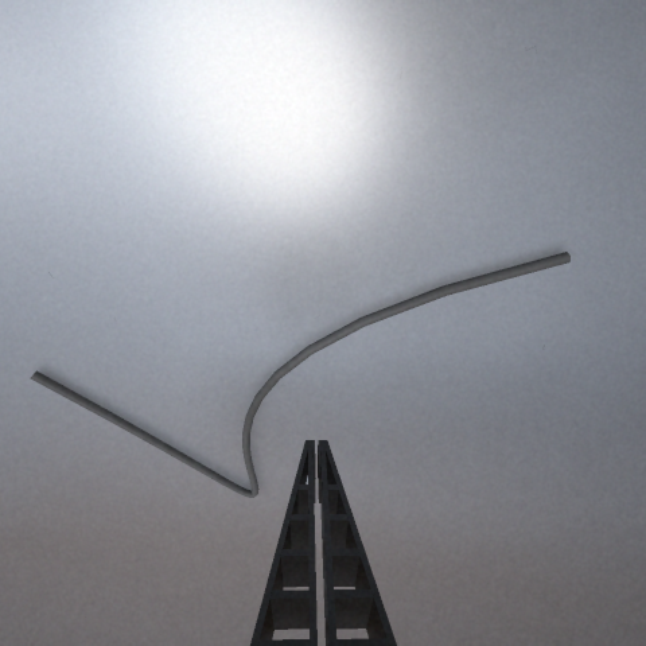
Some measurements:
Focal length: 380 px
Prompt: Still short of point (45, 627) after the jaws advance 0.8 in straight ahead? (Y/N)
Response: Y

Prompt: Looking down from my wrist, is point (428, 386) off to my left? (Y/N)
Response: N

Prompt: Point (45, 627) sits on which side of the fingers, left or right? Answer in a sentence.
Response: To bring the tool in line with point (45, 627), nudge it left.

Prompt: how far sideways is point (143, 619) from the tool tip
Answer in a sentence.
Response: Seen from the wrist camera, point (143, 619) is offset from the fingertips by 5.7 in to the left.

